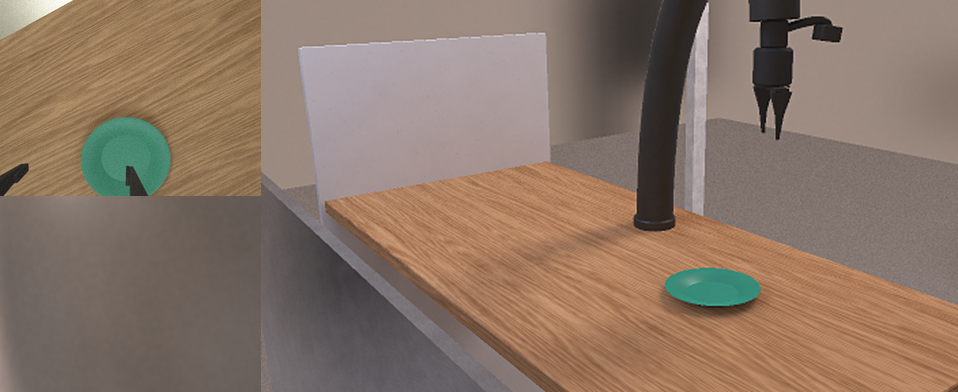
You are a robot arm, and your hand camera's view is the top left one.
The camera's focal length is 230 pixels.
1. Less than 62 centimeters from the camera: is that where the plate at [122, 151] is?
yep
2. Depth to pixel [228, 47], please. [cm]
Approximately 40.4 centimeters.
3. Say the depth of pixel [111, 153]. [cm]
Roughly 41.9 centimeters from the viewpoint.
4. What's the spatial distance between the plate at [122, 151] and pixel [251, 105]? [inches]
Around 9.7 inches, point to point.
